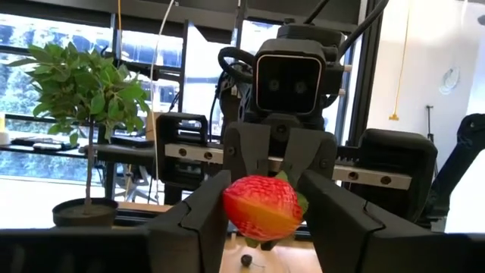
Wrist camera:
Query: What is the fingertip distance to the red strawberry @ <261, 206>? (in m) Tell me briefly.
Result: 0.034 m.
